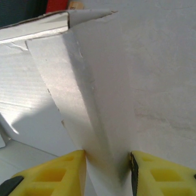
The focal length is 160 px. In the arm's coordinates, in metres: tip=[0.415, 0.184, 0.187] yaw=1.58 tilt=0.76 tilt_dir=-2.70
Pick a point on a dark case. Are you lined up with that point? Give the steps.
Dark case: at (9, 12)
Going straight down, the gripper lands at: (108, 159)
Gap right in the picture ≈ -0.266 m
Gap up in the picture ≈ 0.271 m
Picture right, in the arm's axes = (cos(yaw), sin(yaw)) = (cos(1.58), sin(1.58)) = (-0.009, 1.000)
Picture up, in the arm's axes = (-sin(yaw), cos(yaw)) = (-1.000, -0.009)
Move = gap right × picture right + gap up × picture up = -0.266 × (-0.009, 1.000) + 0.271 × (-1.000, -0.009) = (-0.269, -0.268) m
Goal = tip + move = (0.415, 0.184) + (-0.269, -0.268) = (0.146, -0.084) m
Length of the move = √((-0.269)² + (-0.268)²) = 0.380 m
Lined up (within 0.02 m)? 0.380 ≥ 0.02, so no
